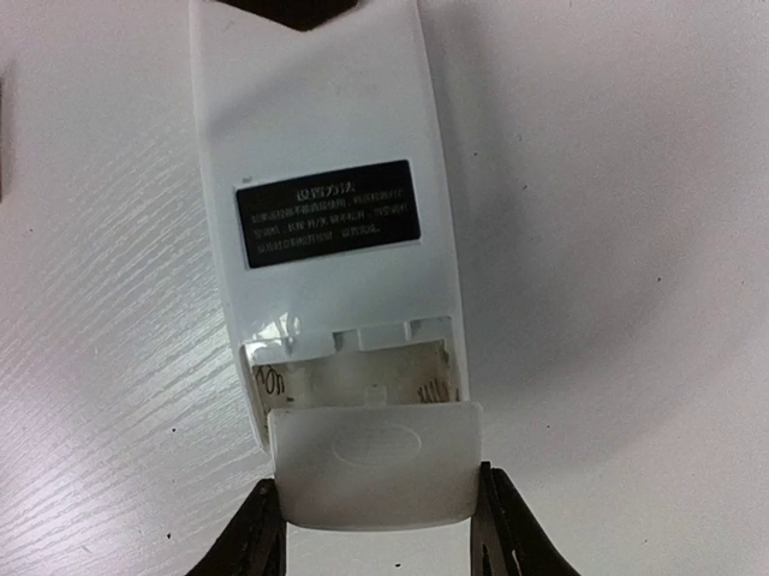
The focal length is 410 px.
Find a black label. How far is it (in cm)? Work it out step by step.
Pixel: (326, 211)
Endpoints: (241, 229), (414, 198)
Size in the image = √((414 − 241)² + (229 − 198)²) = 176 px
Actual size ≈ 3.7 cm
Depth = focal length × actual size ÷ size in the image = 410 × 3.7 ÷ 176 = 8.6 cm
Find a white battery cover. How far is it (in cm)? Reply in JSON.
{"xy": [375, 466], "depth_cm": 8.0}
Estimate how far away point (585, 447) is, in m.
0.12
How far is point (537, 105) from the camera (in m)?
0.10
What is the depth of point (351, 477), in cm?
7.9
